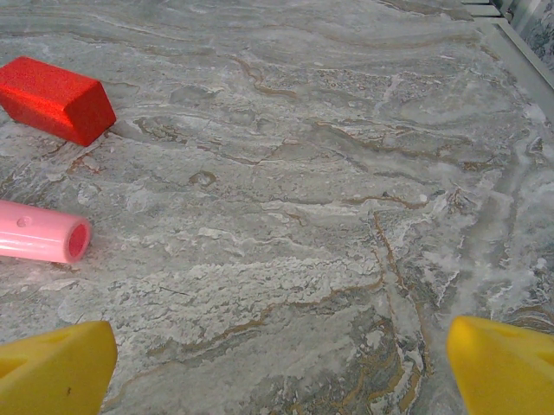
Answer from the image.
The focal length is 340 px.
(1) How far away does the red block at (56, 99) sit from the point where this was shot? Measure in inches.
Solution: 7.2 inches.
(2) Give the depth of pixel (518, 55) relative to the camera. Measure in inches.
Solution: 12.5 inches.
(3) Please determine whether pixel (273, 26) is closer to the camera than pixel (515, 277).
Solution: No.
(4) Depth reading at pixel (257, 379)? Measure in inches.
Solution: 5.2 inches.
